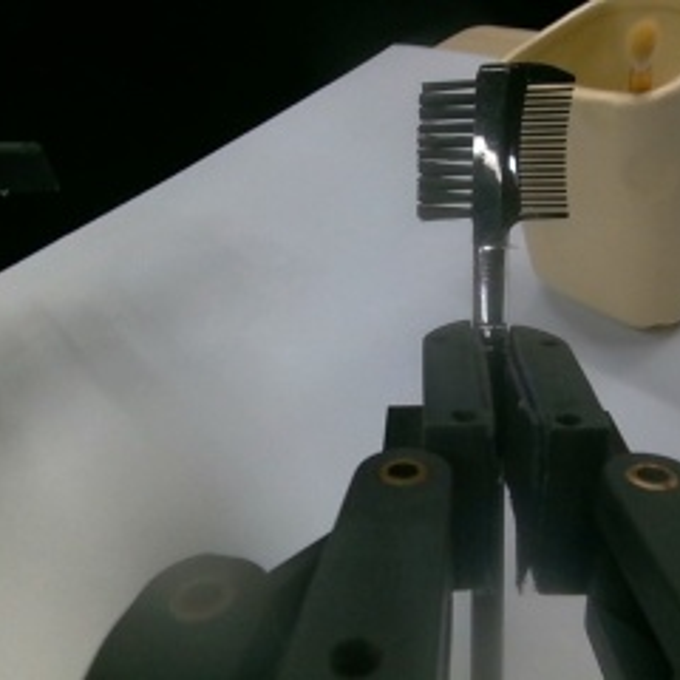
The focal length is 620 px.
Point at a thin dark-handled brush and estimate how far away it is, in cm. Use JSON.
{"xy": [491, 117], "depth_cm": 8.6}
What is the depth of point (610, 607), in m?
0.07
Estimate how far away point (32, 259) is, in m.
0.49
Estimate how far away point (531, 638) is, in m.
0.19
